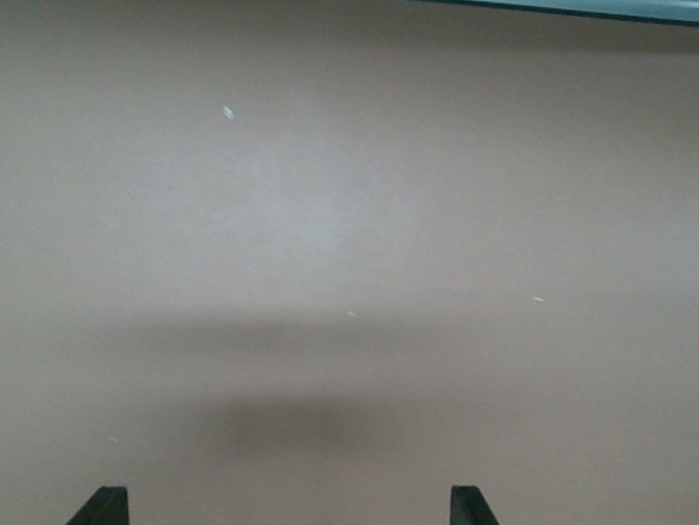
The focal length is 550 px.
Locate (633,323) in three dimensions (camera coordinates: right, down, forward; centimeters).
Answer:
(24.7, 5.3, 48.1)

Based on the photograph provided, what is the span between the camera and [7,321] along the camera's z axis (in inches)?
16.50

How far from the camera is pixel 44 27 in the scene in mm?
418

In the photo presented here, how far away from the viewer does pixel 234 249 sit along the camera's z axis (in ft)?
1.441

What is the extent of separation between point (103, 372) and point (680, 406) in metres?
0.499

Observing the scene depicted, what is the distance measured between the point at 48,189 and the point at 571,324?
446 millimetres

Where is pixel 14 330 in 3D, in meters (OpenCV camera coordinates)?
(-0.268, 0.054, 0.420)

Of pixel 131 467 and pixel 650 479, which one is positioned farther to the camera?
pixel 650 479

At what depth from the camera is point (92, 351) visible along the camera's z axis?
1.402ft

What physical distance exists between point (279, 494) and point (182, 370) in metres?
0.133

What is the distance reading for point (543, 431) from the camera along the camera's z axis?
18.68 inches

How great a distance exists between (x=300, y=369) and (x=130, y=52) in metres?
0.285

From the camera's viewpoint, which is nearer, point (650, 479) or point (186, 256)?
point (186, 256)

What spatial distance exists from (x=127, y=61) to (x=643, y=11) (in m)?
0.426

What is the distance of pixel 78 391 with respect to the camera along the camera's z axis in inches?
16.80

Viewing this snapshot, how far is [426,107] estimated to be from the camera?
1.494 ft

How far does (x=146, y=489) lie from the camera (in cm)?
43.5

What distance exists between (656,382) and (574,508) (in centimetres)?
13.3

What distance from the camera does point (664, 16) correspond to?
0.478 metres

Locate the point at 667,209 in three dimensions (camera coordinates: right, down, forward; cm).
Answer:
(27.3, -4.6, 48.2)
